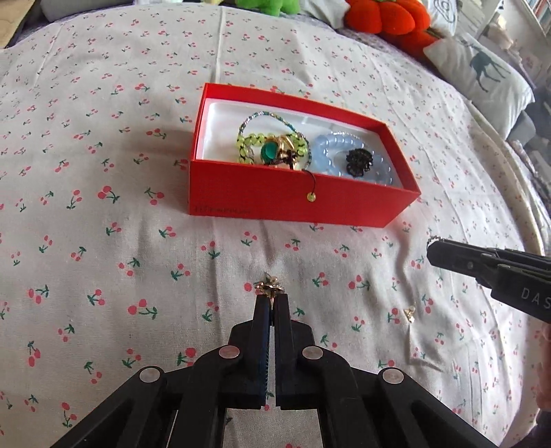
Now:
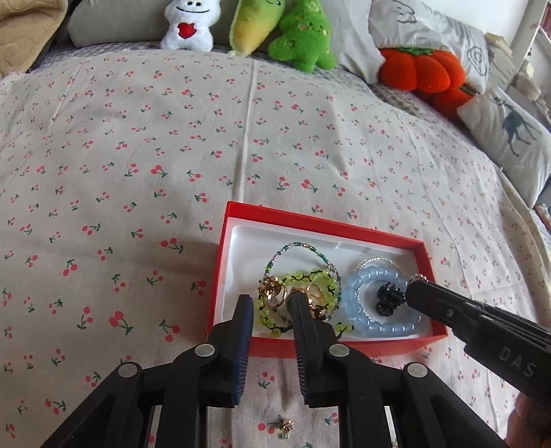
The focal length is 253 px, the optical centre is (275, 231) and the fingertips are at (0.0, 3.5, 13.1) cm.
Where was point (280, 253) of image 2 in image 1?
[252, 117]
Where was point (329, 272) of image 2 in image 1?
[298, 136]
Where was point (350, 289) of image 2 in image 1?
[318, 148]
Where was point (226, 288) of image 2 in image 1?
[205, 142]
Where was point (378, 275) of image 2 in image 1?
[344, 143]
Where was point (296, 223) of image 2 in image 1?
[265, 100]
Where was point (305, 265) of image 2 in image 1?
[276, 130]
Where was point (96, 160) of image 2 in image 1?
[84, 89]
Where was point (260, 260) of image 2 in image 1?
[235, 127]
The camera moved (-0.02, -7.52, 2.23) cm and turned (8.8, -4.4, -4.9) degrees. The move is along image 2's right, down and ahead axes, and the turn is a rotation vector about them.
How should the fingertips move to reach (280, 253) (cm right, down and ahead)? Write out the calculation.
Same point in image 1: (252, 117)
Lens distortion: too large to triangulate
Depth ≈ 17.3 cm
Right of the camera = (x - centre x) * depth / focal length = (280 - 275) * 17.3 / 253 = 0.3 cm
Down from the camera = (y - centre y) * depth / focal length = (253 - 231) * 17.3 / 253 = 1.5 cm
From the fingertips = (right, down, depth) - fingertips = (0.3, 1.5, 17.3) - (0.0, 3.5, 13.1) = (0.3, -2.0, 4.2) cm
Would closing now pinch that exact spot? no
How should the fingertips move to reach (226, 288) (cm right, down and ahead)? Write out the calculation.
Same point in image 1: (205, 142)
Lens distortion: too large to triangulate
Depth ≈ 15.3 cm
Right of the camera = (x - centre x) * depth / focal length = (226 - 275) * 15.3 / 253 = -3.0 cm
Down from the camera = (y - centre y) * depth / focal length = (288 - 231) * 15.3 / 253 = 3.4 cm
From the fingertips = (right, down, depth) - fingertips = (-3.0, 3.4, 15.3) - (0.0, 3.5, 13.1) = (-3.0, -0.1, 2.2) cm
Would closing now pinch that exact spot? no
